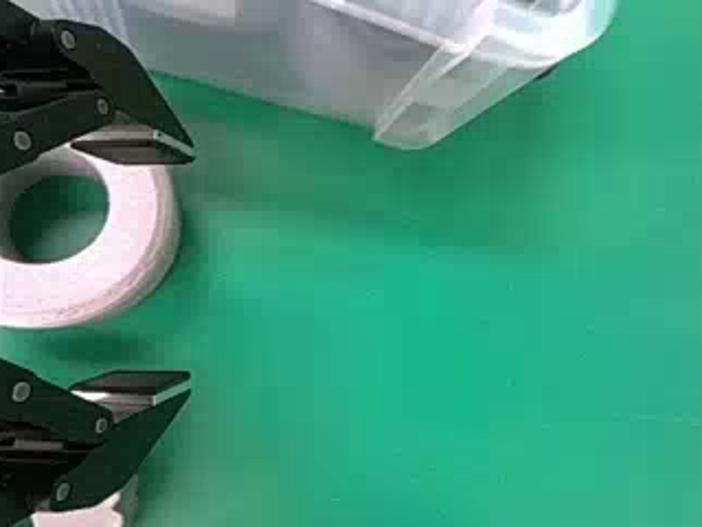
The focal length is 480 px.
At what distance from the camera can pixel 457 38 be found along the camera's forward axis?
0.544ft

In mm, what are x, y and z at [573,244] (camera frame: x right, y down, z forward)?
(161, -14, 330)

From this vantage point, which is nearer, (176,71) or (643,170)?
(176,71)

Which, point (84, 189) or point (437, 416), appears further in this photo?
point (437, 416)

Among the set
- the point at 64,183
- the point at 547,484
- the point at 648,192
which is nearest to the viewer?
the point at 64,183

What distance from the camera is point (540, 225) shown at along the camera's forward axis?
32.4cm

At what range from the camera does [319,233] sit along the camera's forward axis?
11.10 inches

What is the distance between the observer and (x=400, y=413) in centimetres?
28.3

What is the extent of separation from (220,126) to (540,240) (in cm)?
22.0

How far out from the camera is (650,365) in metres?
0.338

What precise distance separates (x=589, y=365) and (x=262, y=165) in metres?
0.259

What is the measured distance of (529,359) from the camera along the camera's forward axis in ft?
1.019

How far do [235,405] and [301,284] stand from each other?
74 millimetres

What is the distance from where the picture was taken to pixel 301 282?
0.906 feet

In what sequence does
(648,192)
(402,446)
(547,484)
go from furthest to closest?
(648,192) > (547,484) > (402,446)

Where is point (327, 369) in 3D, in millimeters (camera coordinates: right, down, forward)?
(-13, 61, 275)

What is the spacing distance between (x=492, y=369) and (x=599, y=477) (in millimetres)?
117

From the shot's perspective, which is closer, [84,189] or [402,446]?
[84,189]

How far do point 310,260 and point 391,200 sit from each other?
0.064 m

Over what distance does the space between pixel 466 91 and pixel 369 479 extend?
0.218 metres

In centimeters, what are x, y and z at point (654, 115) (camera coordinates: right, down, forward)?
(24.9, -12.2, 36.6)

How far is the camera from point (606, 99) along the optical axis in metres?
0.354

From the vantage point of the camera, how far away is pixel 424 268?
29.7 cm
